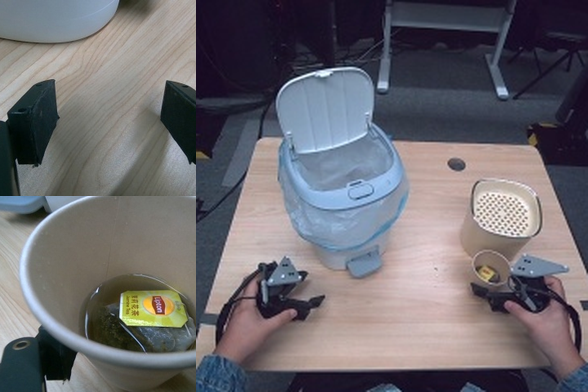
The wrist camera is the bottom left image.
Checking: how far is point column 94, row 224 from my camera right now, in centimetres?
around 6.8 centimetres
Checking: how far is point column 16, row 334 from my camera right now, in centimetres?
around 14.9 centimetres
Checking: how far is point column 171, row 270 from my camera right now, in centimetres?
around 8.1 centimetres
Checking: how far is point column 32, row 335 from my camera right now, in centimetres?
around 14.6 centimetres
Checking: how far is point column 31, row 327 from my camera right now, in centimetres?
around 15.1 centimetres
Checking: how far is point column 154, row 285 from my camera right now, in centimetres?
around 9.1 centimetres
